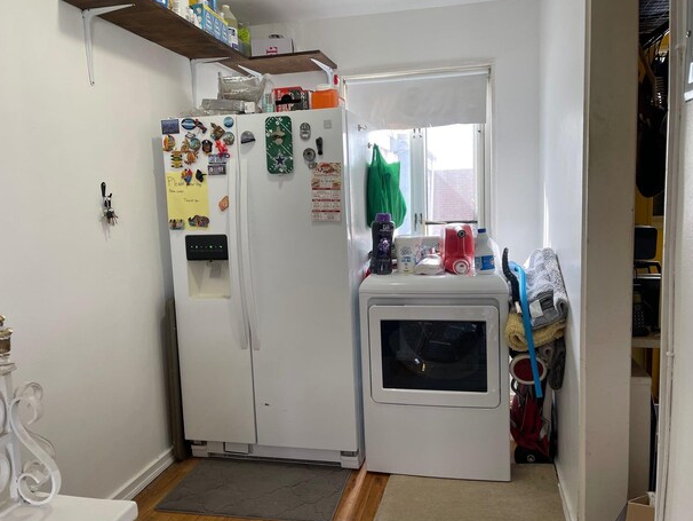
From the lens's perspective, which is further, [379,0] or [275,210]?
[379,0]

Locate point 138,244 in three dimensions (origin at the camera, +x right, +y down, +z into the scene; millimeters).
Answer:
(-971, -75, 2498)

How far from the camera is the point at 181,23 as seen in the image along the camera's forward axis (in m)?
2.35

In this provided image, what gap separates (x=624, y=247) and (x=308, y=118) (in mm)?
1415

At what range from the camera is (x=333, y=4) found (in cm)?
314

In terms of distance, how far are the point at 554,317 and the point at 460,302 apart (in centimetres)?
40

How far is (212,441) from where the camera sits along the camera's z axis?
2736mm

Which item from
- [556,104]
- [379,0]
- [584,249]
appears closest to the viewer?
[584,249]

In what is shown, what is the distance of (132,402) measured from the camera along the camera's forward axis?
2.44m

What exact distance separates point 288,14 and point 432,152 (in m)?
1.26

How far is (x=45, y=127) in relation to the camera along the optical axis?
6.42 ft

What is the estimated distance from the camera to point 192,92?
9.74 feet

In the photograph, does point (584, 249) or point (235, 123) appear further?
point (235, 123)

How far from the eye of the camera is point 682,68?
102cm

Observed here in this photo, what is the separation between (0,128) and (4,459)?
1048mm

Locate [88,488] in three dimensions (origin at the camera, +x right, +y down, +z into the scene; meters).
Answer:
(-1.05, 0.92, 2.17)

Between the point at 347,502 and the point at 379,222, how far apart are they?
128cm

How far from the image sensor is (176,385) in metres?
2.70

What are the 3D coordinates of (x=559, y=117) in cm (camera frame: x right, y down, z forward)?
(92, -62, 228)

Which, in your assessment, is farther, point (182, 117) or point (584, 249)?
point (182, 117)

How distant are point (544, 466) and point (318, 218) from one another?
1602 millimetres

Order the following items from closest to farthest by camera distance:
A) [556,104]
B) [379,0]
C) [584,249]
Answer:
[584,249] → [556,104] → [379,0]

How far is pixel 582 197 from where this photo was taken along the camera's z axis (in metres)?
1.74
